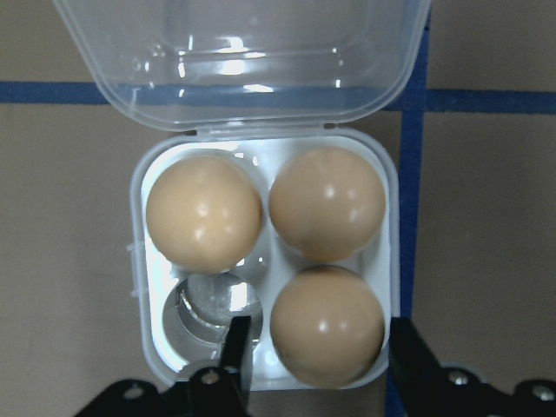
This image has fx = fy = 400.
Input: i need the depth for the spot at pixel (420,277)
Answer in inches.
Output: It's roughly 7.5 in from the lens.
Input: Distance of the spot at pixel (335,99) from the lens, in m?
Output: The spot at pixel (335,99) sits about 0.180 m away.
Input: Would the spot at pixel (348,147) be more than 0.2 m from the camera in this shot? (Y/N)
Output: N
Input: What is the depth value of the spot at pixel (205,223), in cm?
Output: Depth: 13.1 cm.
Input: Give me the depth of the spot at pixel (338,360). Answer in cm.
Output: About 13.2 cm from the camera.
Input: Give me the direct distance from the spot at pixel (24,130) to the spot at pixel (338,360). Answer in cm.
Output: Approximately 17.1 cm.
